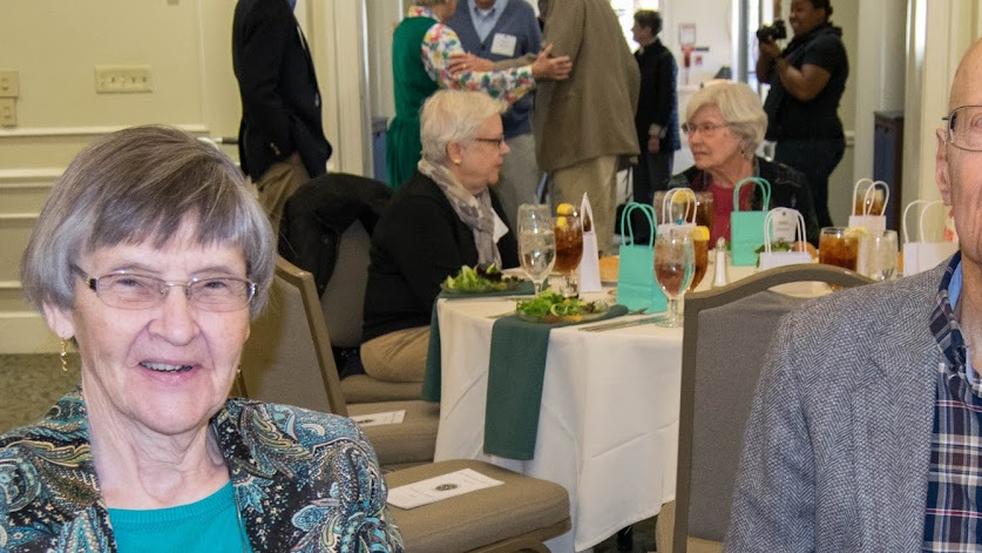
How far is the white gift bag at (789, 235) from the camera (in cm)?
335.0
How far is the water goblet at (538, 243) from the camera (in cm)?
323.6
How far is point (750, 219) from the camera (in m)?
3.77
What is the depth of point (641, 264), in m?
3.13
